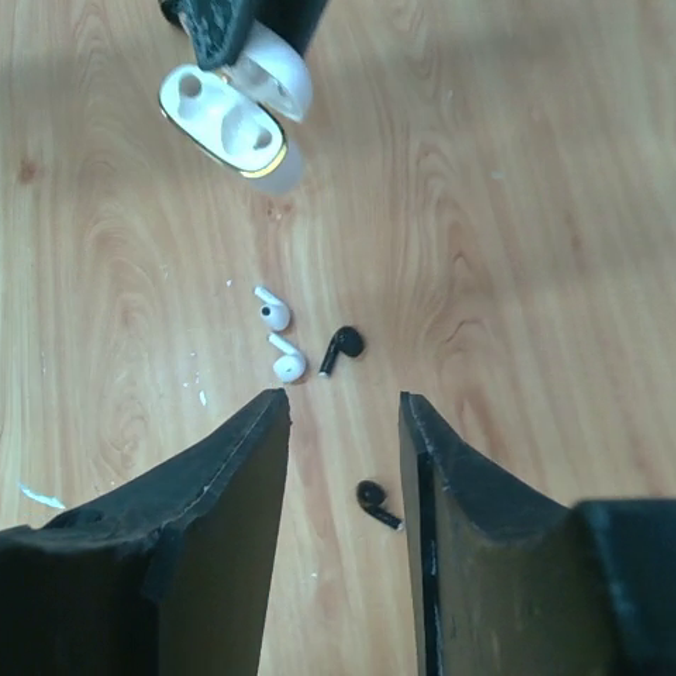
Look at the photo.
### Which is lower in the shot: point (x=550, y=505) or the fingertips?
point (x=550, y=505)

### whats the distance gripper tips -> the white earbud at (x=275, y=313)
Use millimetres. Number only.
205

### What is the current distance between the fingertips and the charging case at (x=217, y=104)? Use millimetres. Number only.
109

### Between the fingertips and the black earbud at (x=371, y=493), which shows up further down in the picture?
the black earbud at (x=371, y=493)

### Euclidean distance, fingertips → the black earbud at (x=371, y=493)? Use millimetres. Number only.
184

